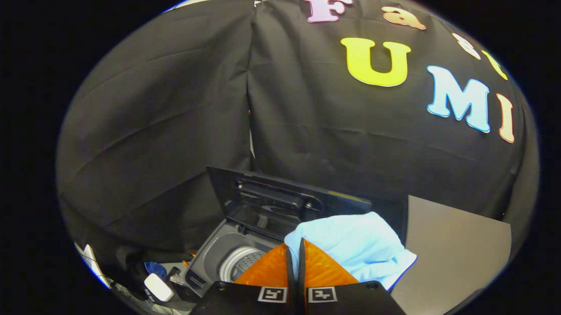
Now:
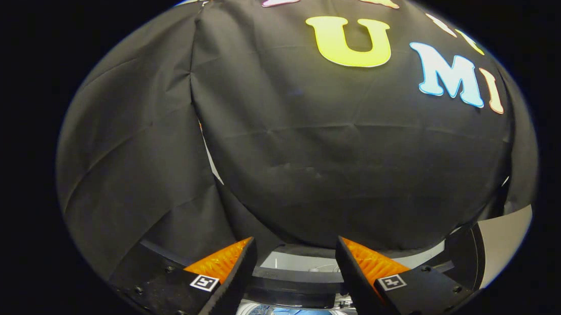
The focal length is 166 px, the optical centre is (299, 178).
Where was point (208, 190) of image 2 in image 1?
[243, 160]
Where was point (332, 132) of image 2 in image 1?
[348, 134]
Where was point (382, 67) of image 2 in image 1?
[397, 87]
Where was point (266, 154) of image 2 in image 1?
[294, 143]
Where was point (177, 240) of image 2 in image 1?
[202, 196]
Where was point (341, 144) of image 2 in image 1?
[353, 145]
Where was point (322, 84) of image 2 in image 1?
[346, 97]
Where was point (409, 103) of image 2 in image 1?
[415, 120]
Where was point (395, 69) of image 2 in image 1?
[409, 90]
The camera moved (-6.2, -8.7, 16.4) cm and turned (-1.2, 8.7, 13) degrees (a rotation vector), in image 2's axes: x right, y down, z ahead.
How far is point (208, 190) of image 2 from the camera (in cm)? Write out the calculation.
In image 1: (243, 160)
Lens distortion: too large to triangulate
Depth ≈ 64.3 cm
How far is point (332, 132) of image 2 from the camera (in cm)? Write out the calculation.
In image 1: (348, 134)
Lens distortion: too large to triangulate
Depth ≈ 57.1 cm
